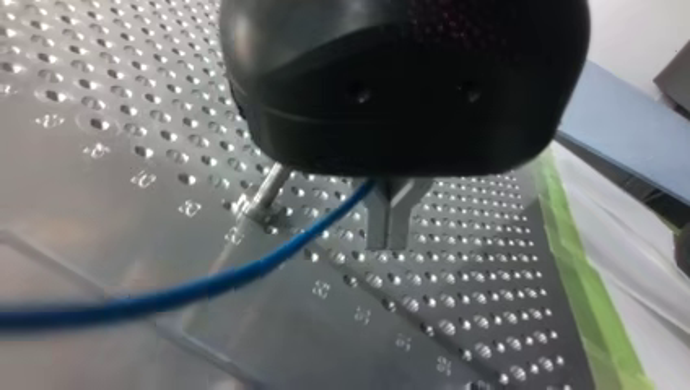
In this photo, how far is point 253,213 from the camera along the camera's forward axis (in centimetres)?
20.7

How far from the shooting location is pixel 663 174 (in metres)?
0.85

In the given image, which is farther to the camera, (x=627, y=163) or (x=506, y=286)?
(x=627, y=163)

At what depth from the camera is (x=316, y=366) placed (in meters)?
0.17

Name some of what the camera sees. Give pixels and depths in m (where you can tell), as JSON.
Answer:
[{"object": "thin upright post", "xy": [269, 195], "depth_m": 0.207}, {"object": "blue cable", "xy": [244, 272]}]

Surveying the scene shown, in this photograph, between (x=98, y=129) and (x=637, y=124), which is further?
(x=637, y=124)

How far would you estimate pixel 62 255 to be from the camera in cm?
14.5

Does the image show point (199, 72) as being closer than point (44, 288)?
No

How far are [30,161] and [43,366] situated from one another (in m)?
0.08

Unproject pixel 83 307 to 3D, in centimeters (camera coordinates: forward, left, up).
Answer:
(13.7, 7.3, -2.7)

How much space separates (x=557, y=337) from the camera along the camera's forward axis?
276mm

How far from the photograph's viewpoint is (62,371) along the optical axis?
121 mm

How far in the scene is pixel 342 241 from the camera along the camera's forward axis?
230 millimetres

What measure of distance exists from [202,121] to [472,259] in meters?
0.17

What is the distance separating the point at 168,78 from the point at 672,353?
384mm

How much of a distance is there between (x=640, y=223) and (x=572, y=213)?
269 millimetres

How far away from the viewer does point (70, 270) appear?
14.3 centimetres

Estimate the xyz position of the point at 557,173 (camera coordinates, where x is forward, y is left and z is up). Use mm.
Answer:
(587, -245, 44)
